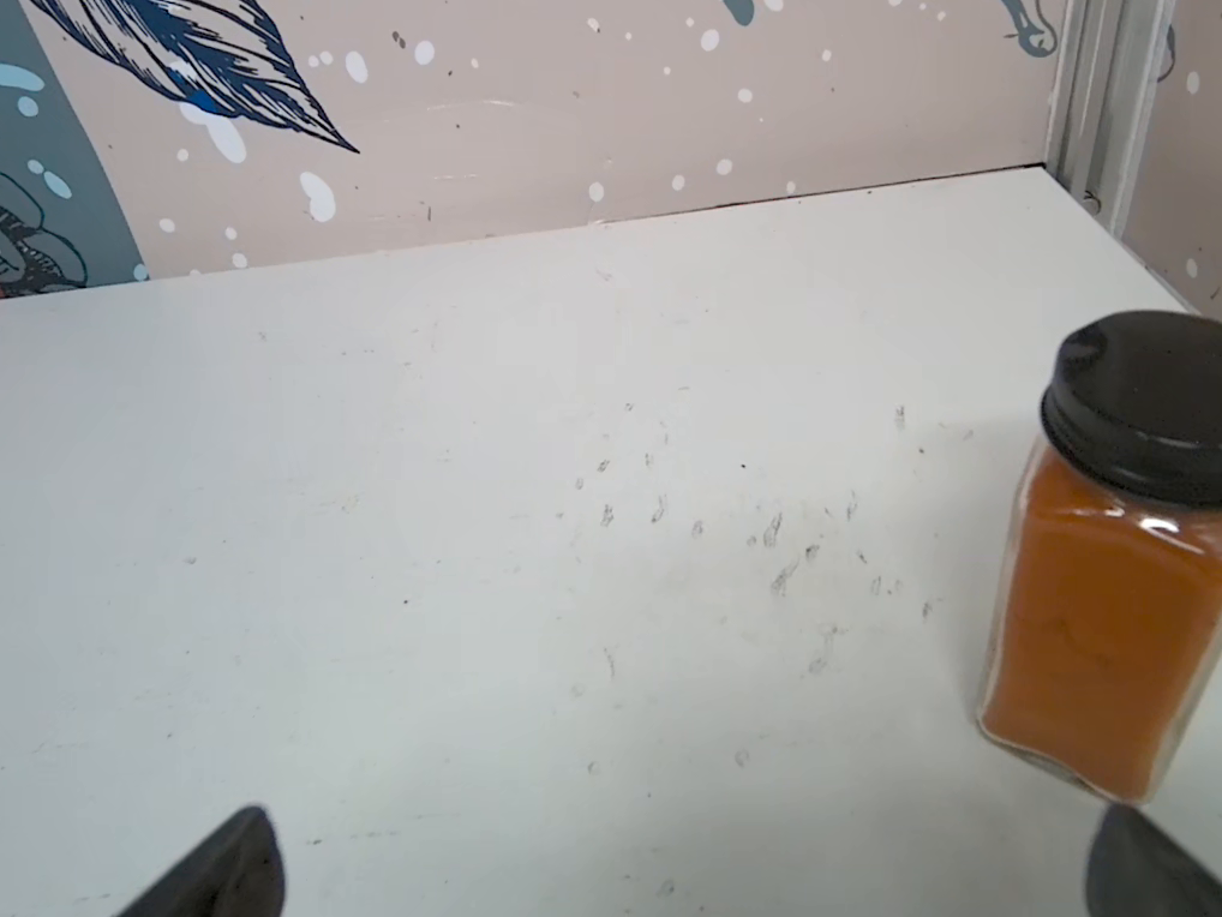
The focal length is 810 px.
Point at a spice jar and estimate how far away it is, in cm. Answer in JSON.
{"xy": [1175, 406], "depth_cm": 15.0}
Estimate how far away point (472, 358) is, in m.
0.373
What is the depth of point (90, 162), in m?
0.459
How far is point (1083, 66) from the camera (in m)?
0.463
